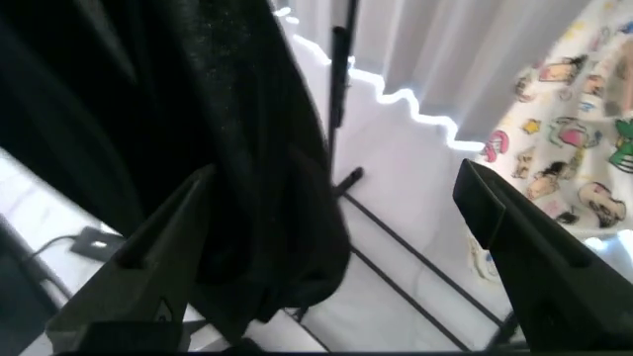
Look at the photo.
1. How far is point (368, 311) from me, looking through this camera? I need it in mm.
1064
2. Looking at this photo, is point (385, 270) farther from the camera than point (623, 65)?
yes
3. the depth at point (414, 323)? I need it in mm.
1052
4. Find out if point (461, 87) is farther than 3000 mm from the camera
no
